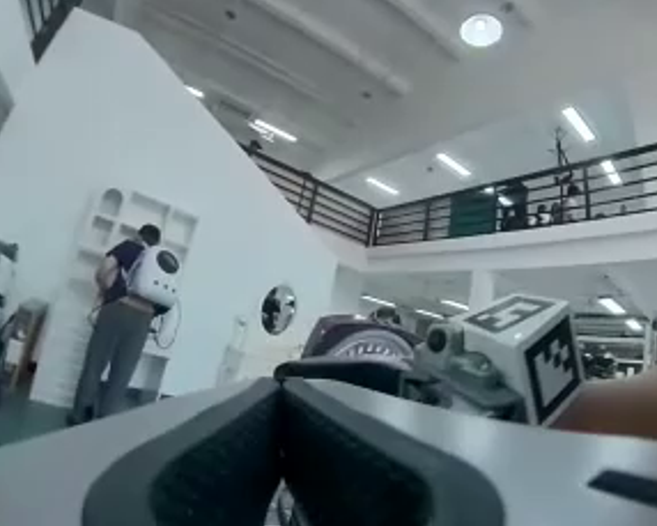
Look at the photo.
Operator: Determine the distance from pixel (233,3) to pixel (31,292).
[A] 1.58 m
[B] 5.88 m
[C] 3.05 m
Robot: [B]
Operator: distance camera pixel (474,148)
[A] 0.74 m
[B] 6.99 m
[C] 3.30 m
[D] 1.56 m
Robot: [B]
Operator: What distance is pixel (207,31) from the camera at?
[A] 26.66 m
[B] 57.26 m
[C] 12.41 m
[D] 5.78 m
Robot: [D]
Operator: Which object lies further away from the lens, pixel (233,3) or pixel (28,226)?
[A] pixel (233,3)
[B] pixel (28,226)
Robot: [A]
Operator: quick check: pixel (492,292) or pixel (164,145) closer to cam?
[A] pixel (164,145)
[B] pixel (492,292)
Robot: [A]
